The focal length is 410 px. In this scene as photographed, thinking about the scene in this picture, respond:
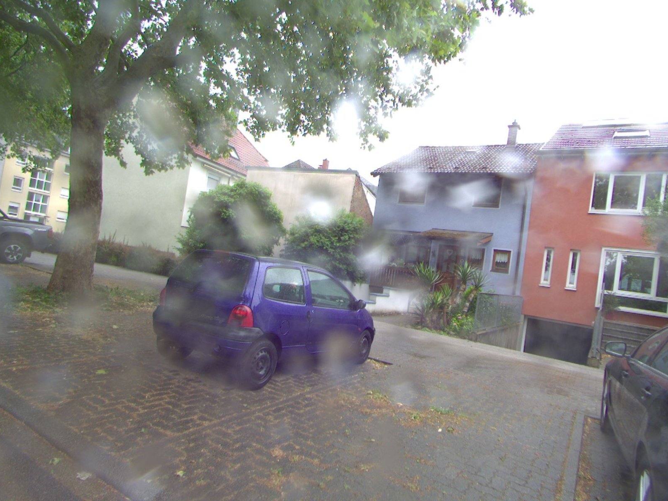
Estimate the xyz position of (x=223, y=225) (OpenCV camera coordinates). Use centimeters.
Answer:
(-474, -103, 1821)

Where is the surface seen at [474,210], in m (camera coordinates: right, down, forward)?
(5.89, -1.61, 16.94)

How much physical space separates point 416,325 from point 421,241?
8.39m

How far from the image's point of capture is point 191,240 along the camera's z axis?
2178cm

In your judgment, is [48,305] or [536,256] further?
[536,256]

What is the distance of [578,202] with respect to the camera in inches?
582

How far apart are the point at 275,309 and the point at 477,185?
14.5 meters

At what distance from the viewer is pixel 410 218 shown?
731 inches

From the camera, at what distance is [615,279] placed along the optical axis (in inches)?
538

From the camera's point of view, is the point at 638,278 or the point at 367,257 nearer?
the point at 638,278

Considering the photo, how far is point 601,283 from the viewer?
13949 millimetres

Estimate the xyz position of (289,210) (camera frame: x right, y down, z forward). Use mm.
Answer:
(-2430, -2100, 22942)

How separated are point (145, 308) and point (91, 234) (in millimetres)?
1685

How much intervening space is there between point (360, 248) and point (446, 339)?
8773mm

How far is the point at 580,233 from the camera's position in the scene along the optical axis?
47.9ft

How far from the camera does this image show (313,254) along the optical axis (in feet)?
59.1

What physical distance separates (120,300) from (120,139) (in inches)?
251

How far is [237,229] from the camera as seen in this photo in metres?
19.0

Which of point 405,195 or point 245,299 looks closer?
point 245,299

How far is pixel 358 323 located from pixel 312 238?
1156 centimetres

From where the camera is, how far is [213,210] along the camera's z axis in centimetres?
1825

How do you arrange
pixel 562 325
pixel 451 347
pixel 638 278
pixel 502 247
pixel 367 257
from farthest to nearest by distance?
pixel 367 257 → pixel 502 247 → pixel 562 325 → pixel 638 278 → pixel 451 347

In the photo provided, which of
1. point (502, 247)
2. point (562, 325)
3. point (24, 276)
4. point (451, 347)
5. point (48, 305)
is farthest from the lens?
point (502, 247)
